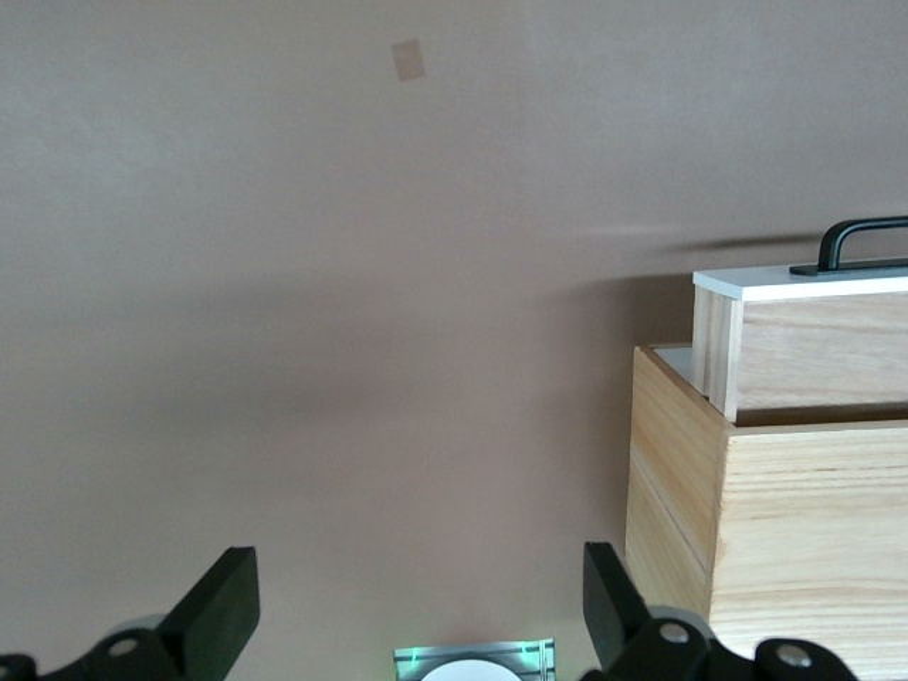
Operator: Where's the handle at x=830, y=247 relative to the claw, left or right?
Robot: right
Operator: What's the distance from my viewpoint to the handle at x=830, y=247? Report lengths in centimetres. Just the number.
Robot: 37.3
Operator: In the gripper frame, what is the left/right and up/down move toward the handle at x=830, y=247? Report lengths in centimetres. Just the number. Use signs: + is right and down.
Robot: (26.5, -11.1)
